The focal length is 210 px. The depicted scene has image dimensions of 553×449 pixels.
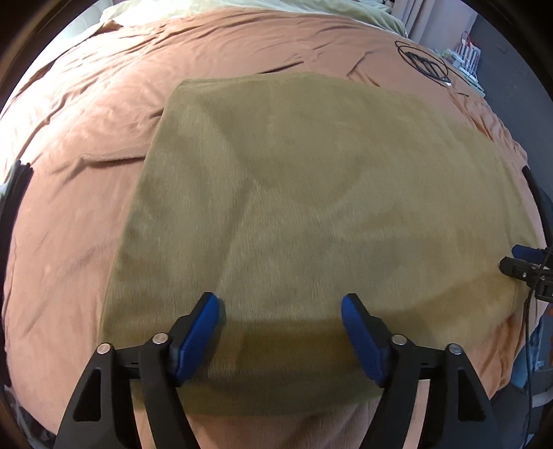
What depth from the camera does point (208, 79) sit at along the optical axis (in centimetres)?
19.2

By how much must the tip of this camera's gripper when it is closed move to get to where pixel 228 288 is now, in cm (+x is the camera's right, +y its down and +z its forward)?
(-2.5, -0.9, -2.3)

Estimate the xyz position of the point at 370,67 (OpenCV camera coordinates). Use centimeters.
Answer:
(16.5, -30.3, 25.9)

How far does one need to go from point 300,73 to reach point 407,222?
21.5 centimetres

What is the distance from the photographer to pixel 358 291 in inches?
4.40

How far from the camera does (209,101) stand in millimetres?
164

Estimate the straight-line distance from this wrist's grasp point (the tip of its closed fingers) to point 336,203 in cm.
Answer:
6.9

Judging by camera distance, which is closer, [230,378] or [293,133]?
[230,378]

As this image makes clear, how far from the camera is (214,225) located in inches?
4.70

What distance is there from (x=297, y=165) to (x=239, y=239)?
6.6 centimetres

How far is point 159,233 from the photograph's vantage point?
114 mm

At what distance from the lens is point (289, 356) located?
9.7cm

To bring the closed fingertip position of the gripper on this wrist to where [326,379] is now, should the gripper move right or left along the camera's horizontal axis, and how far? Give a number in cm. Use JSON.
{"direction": "right", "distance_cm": 2.6}

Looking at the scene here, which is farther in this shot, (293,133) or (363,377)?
(293,133)

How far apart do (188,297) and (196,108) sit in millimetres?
161

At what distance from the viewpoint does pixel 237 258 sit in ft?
0.371

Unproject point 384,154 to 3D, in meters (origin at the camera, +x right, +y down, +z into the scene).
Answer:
(0.092, -0.072, 0.157)

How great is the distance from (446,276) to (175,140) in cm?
23.0

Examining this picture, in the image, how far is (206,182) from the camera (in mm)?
130

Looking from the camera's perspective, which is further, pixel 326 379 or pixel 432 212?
pixel 432 212

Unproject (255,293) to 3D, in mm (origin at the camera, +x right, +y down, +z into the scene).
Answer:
(-11, 28, 107)

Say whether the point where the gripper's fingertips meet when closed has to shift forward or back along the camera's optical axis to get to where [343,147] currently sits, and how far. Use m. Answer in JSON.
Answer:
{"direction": "forward", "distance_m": 0.024}

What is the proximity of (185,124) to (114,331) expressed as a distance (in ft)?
0.535

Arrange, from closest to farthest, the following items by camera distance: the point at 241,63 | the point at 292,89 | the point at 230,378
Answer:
the point at 230,378 < the point at 292,89 < the point at 241,63

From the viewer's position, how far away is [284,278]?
0.364 ft

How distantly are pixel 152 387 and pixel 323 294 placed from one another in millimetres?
92

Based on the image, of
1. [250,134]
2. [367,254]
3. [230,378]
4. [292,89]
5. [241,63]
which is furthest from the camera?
[241,63]
